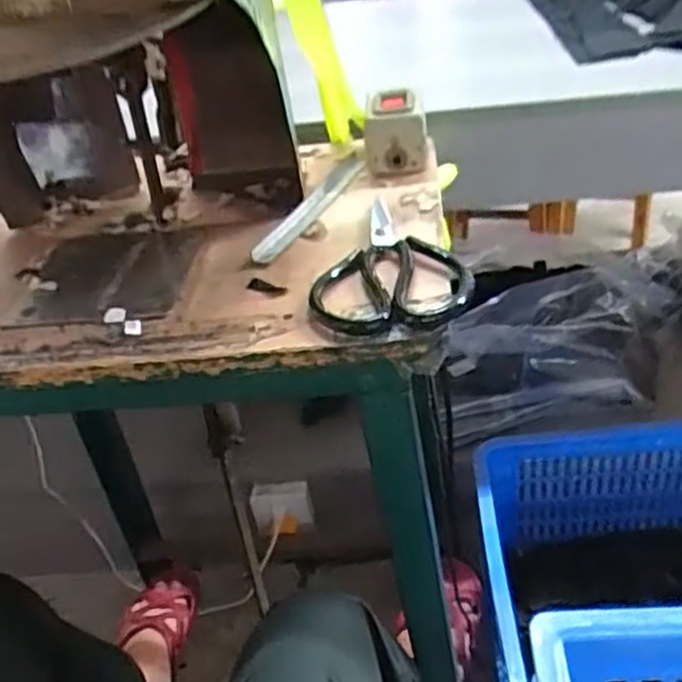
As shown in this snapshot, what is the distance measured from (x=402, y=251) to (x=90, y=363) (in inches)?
8.66

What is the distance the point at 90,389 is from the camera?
19.15 inches

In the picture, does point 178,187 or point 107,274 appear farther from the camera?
point 178,187

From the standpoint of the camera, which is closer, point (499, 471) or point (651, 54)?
point (651, 54)

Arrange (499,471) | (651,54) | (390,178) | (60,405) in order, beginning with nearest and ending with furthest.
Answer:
(60,405) → (390,178) → (651,54) → (499,471)

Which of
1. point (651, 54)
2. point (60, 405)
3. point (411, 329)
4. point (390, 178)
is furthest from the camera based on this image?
point (651, 54)

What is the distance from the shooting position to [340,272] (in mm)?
520

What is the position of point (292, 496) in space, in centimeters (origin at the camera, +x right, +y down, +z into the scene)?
(-7.1, 23.2, 109.7)

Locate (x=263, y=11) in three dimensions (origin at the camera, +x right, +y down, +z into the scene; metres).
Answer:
(-0.052, -0.224, 0.517)

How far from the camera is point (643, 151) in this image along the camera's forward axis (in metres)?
0.837

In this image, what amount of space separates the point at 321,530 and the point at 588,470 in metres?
0.404

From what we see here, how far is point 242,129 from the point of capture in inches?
23.46

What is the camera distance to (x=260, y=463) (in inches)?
45.02

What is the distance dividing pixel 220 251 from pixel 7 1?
0.226 m

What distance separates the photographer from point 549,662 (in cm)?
54.4

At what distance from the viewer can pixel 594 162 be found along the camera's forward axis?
0.848 meters

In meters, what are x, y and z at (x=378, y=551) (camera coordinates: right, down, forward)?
(0.060, 0.332, 1.152)

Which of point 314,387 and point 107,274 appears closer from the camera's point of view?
point 314,387

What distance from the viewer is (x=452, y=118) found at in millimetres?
784

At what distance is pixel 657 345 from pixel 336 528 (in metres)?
0.571

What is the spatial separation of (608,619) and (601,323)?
2.043 feet

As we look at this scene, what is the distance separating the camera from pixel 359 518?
1.111 m

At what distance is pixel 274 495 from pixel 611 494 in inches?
19.28
